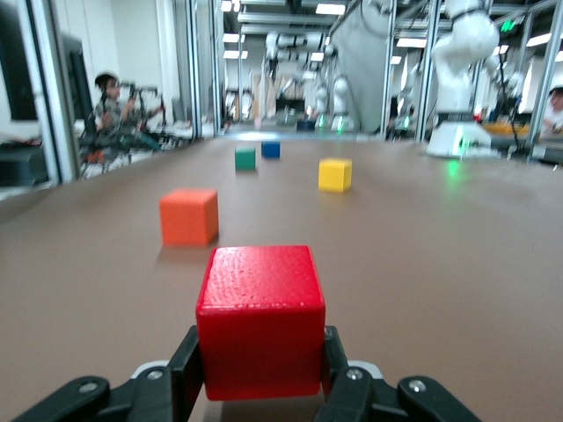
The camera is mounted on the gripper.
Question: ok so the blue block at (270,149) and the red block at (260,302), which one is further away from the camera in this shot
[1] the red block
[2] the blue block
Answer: [2]

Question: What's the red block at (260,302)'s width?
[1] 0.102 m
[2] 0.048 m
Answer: [2]

